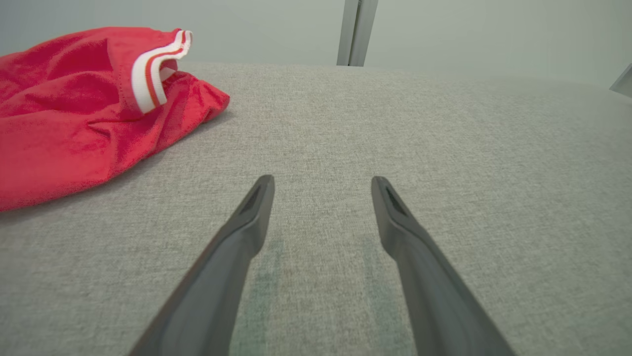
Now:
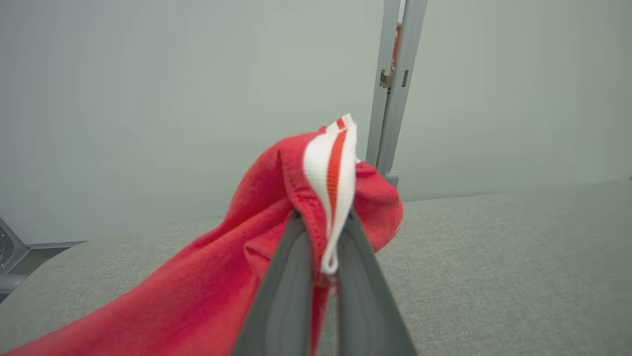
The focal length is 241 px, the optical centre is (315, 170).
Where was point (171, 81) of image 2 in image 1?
out of view
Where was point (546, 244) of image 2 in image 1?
[475, 82]
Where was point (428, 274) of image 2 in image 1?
[366, 82]
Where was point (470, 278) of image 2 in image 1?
[402, 86]
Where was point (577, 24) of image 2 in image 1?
out of view
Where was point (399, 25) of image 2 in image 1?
out of view
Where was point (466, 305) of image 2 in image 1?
[393, 96]
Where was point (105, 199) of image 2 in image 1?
hidden
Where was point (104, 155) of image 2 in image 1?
[61, 31]
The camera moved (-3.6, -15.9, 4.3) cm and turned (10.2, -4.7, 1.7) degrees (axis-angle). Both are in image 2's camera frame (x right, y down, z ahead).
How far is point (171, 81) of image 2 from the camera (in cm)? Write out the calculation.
Match in image 1: out of view, so can't triangulate
Depth by eye ≈ 46.5 cm
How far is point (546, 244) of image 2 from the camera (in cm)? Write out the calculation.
Match in image 1: (475, 82)
Lens distortion: too large to triangulate
Depth by eye ≈ 27.8 cm
